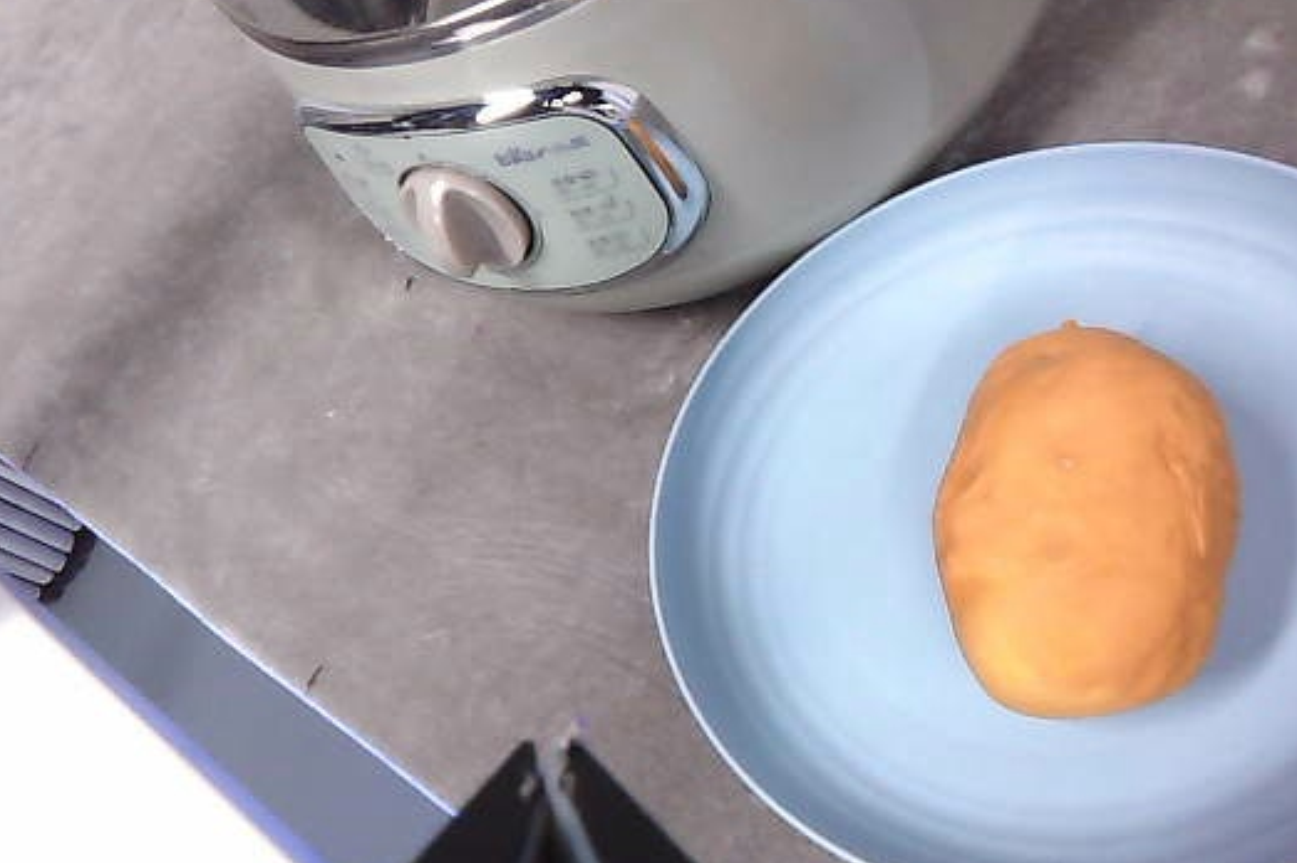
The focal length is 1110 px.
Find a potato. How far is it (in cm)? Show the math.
Pixel: (1089, 494)
Edge pixels: (1045, 714), (1126, 336)
Apparent span = sqrt((1126 - 1045)^2 + (714 - 336)^2) = 387 px
Physical span ≈ 8.6 cm
Distance = focal length * physical span / apparent span = 1110 * 8.6 / 387 = 24.7 cm
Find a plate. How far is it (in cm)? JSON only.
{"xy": [804, 618], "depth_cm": 30.9}
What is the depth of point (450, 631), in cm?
37.0
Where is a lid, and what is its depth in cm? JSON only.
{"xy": [336, 13], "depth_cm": 32.9}
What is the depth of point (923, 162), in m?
0.32
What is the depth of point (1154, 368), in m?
0.24
